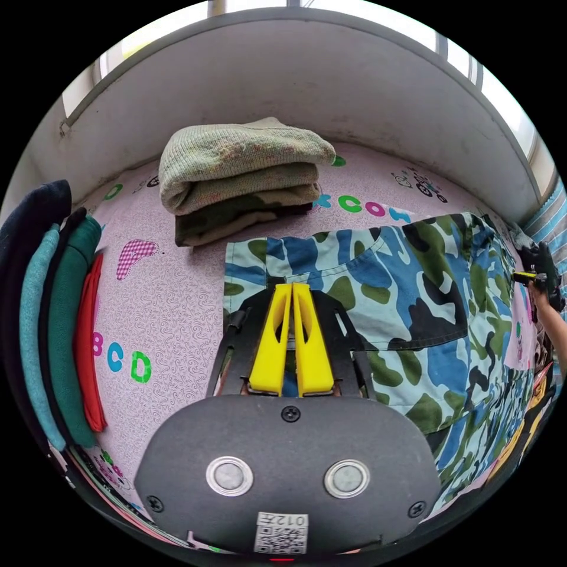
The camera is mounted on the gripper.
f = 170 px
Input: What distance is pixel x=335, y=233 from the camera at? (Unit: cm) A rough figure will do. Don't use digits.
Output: Twenty-two centimetres.
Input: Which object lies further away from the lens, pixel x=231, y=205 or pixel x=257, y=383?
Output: Pixel x=231, y=205.
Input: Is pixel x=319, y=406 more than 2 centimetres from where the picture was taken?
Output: Yep.
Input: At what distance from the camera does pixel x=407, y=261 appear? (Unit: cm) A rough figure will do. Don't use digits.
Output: Twenty centimetres.
